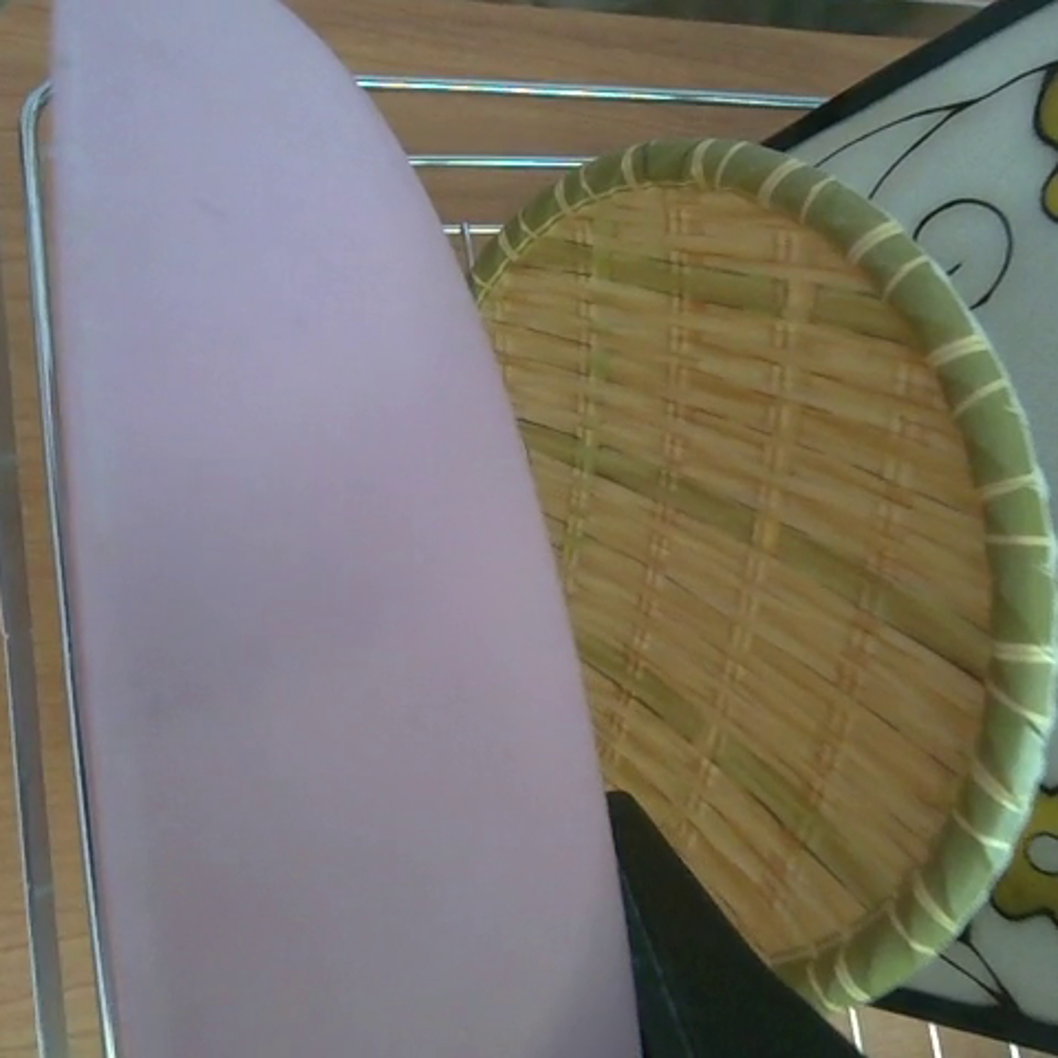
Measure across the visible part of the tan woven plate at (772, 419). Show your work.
True span: about 14.4 cm
Edge pixels: (694, 143), (915, 967)
Span in the image = sqrt((915 - 694)^2 + (967 - 143)^2) = 853 px
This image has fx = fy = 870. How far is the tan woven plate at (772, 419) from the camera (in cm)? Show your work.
Distance = focal length * true span / span in the image = 870 * 14.4 / 853 = 14.7 cm
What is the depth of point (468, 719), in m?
0.071
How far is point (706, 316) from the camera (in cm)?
17.0
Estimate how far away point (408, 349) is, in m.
0.080
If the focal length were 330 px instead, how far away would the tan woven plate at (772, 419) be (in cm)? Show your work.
Distance = focal length * true span / span in the image = 330 * 14.4 / 853 = 5.6 cm
